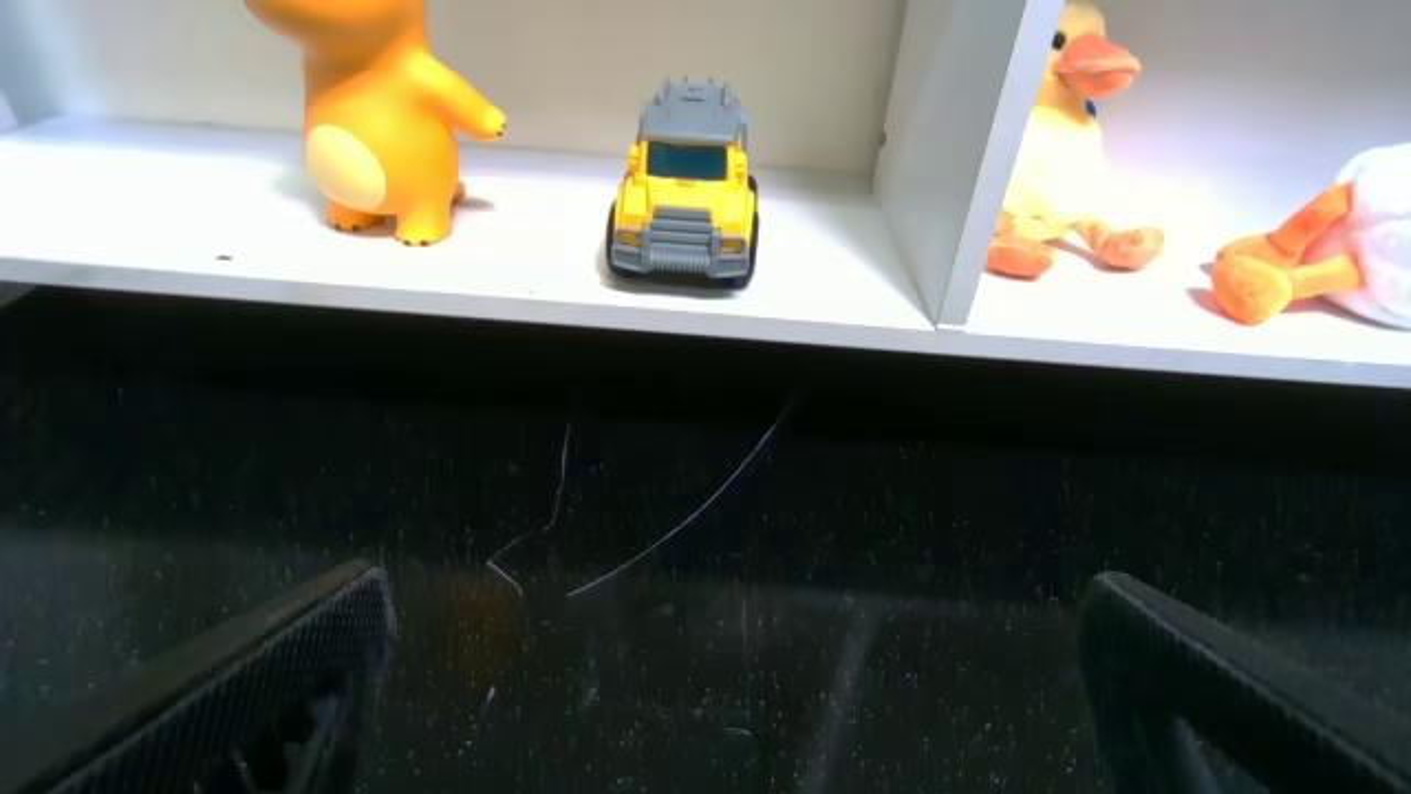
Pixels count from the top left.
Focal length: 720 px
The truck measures 5 cm across.
